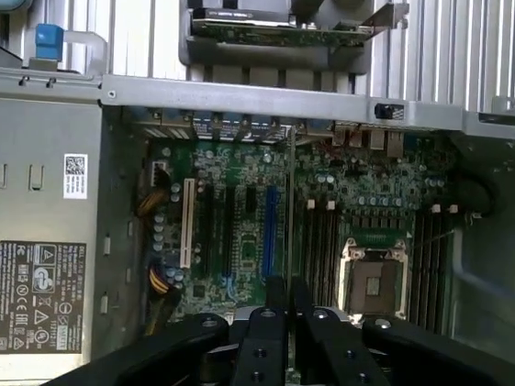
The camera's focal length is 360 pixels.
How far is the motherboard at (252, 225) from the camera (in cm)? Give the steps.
Physical size ≈ 27.9 cm
Endpoints: (148, 228), (415, 222)
Apparent size = √((415 − 148)² + (228 − 222)²) = 267 px
Distance from the camera = focal length × physical size / apparent size = 360 × 27.9 / 267 = 37.6 cm
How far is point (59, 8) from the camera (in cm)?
35.9
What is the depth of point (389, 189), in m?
0.384
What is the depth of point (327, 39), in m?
0.335
